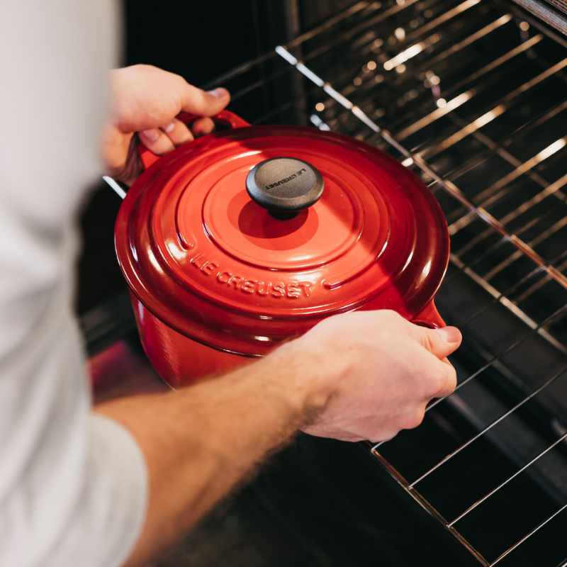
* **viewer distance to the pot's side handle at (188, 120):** 76 cm.
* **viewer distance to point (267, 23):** 86 cm.
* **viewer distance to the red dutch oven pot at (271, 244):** 60 cm.
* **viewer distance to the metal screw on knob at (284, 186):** 59 cm.
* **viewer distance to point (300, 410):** 55 cm.
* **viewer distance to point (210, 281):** 59 cm.
